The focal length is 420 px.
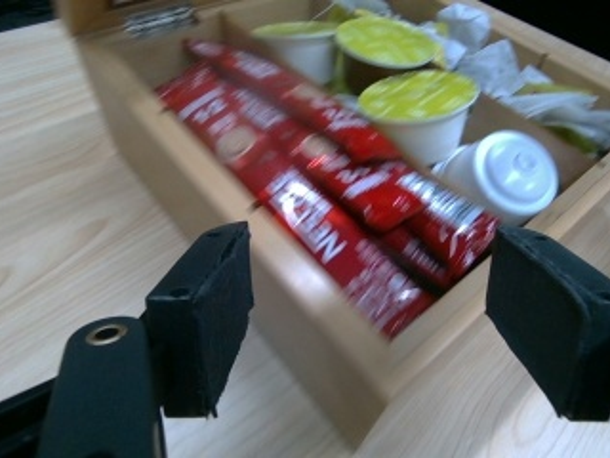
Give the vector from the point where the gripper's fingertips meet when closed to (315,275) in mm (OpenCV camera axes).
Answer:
(-13, 8, 22)

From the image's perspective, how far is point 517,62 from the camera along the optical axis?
24.9cm

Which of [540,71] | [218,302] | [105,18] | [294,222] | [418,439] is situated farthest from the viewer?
[540,71]

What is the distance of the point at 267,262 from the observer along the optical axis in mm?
139

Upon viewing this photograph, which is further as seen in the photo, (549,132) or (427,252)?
(549,132)

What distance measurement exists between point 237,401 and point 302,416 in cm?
2.9

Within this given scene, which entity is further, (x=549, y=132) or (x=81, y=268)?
(x=81, y=268)

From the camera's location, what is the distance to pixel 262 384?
186 millimetres

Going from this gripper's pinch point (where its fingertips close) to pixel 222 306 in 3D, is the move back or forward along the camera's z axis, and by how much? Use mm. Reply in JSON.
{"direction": "back", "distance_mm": 32}

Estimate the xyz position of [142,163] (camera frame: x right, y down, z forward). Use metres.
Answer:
(-0.088, -0.035, 0.228)

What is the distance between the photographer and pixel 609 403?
6.7 cm

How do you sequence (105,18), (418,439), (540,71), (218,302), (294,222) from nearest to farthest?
(218,302)
(294,222)
(418,439)
(105,18)
(540,71)

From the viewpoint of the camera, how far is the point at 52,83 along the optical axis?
31.5cm

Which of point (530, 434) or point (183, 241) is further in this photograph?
point (183, 241)

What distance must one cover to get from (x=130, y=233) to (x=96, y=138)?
0.088m

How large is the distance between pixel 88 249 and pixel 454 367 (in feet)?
0.647

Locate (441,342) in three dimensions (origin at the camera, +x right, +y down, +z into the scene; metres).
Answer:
(0.042, 0.035, 0.124)

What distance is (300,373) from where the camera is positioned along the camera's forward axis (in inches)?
6.95

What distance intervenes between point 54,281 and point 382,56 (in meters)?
0.197

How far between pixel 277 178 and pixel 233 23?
13.0 centimetres

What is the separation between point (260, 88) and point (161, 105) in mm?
45

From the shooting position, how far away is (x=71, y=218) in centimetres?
23.9

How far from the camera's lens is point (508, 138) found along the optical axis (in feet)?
0.541

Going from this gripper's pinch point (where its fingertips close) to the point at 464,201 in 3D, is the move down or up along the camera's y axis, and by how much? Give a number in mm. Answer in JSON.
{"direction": "up", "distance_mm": 18}

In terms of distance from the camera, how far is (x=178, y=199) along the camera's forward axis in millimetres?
199

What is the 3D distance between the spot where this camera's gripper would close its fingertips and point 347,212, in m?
0.042

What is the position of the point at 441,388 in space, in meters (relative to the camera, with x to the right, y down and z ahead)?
(0.063, 0.074, 0.187)
